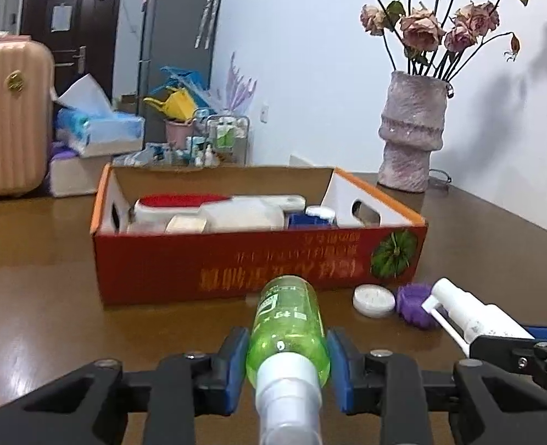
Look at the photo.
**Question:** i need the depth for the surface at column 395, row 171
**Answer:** ~0.808 metres

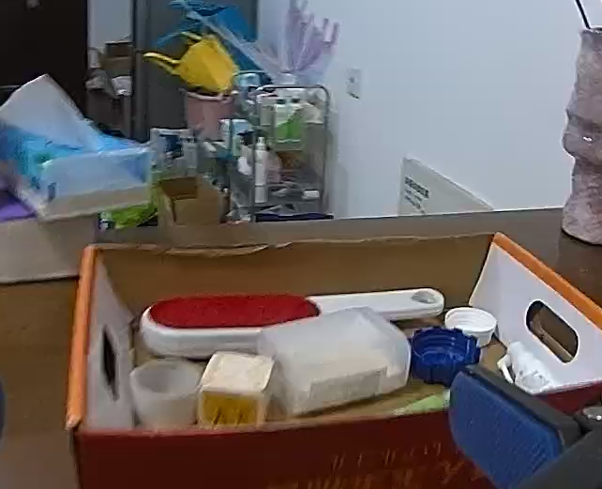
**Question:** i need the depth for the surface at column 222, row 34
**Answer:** ~2.610 metres

